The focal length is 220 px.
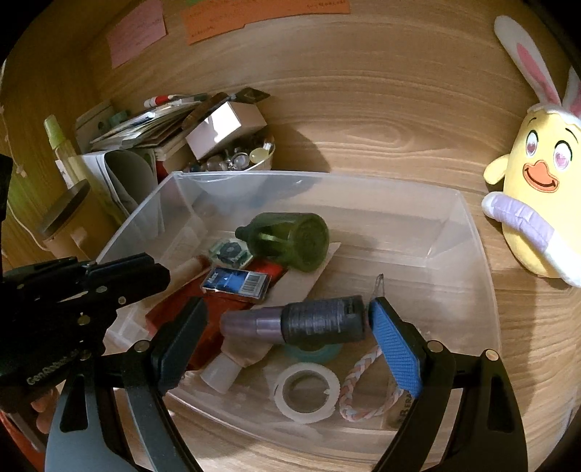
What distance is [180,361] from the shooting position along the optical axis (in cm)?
7.4

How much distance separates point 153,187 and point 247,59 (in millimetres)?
192

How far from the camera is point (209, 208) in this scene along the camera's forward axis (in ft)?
0.70

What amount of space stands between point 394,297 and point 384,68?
230 millimetres

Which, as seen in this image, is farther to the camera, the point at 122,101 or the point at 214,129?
the point at 122,101

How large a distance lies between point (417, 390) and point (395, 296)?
0.382 ft

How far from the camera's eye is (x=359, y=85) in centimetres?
19.4

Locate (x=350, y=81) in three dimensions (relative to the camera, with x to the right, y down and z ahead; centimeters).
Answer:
(7.0, -17.6, 19.5)

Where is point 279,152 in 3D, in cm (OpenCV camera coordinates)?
(-0.9, -12.0, 28.9)

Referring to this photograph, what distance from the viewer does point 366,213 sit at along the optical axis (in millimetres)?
165

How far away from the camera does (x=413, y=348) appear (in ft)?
0.22

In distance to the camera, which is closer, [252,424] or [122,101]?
[252,424]

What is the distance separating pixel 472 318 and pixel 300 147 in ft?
0.90

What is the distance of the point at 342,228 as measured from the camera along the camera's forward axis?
7.25 inches

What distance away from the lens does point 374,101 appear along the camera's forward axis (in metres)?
0.20

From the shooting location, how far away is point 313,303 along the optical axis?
4.54 inches

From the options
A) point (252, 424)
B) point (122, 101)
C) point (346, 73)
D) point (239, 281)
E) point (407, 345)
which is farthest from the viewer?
point (122, 101)
